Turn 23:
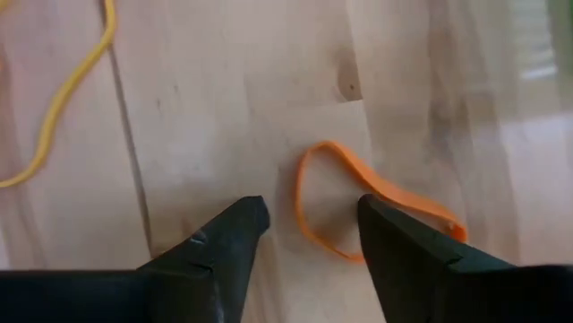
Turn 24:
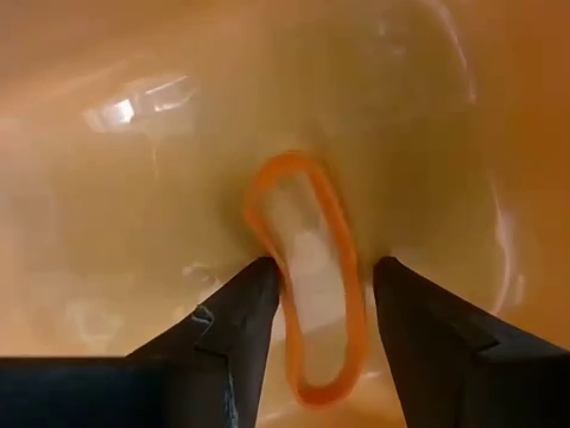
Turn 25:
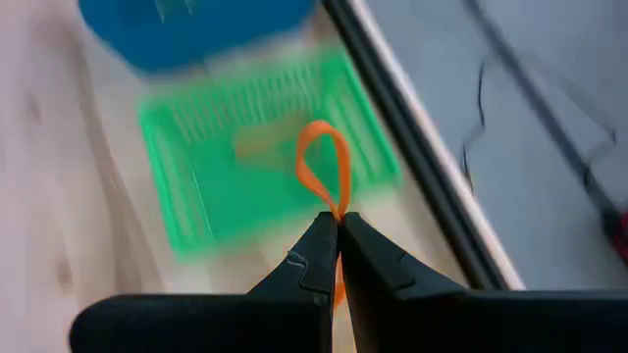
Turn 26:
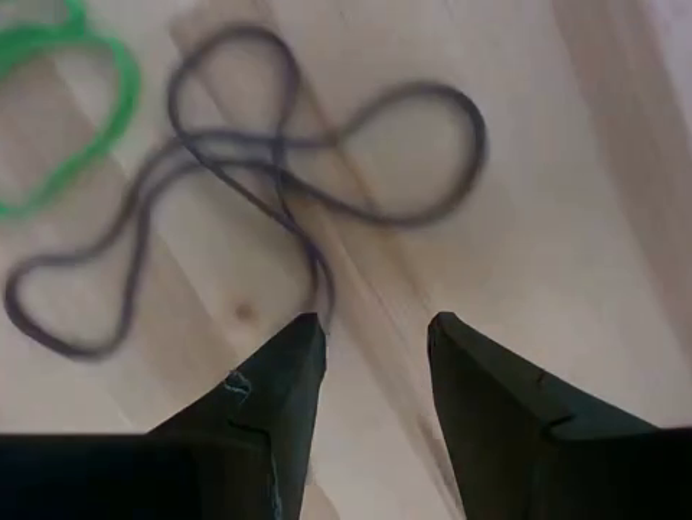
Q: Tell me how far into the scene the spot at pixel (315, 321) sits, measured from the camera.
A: Around 100 millimeters.
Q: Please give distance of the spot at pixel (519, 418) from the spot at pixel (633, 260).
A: I'd say 78 millimeters.
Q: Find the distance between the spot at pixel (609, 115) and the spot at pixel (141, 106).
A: 116 millimeters or so.
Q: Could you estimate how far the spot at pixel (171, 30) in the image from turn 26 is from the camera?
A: Roughly 114 millimeters.
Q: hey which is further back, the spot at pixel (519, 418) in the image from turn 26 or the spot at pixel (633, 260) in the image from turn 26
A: The spot at pixel (633, 260) in the image from turn 26, by depth.
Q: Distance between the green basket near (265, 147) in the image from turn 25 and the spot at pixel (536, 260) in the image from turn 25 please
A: My estimate is 1231 millimeters.
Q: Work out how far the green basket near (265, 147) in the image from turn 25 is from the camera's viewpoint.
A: 266 millimeters, roughly.
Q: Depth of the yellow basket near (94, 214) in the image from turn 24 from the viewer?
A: I'd say 95 millimeters.
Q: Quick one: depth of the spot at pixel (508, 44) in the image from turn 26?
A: Looks like 110 millimeters.
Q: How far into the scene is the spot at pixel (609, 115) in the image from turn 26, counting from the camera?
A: That's 113 millimeters.
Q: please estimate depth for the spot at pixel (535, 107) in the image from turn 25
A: 1336 millimeters or so.
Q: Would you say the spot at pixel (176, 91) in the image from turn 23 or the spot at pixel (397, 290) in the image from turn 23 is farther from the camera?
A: The spot at pixel (176, 91) in the image from turn 23 lies farther out.
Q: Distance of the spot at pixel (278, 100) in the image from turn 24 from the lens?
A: Around 92 millimeters.
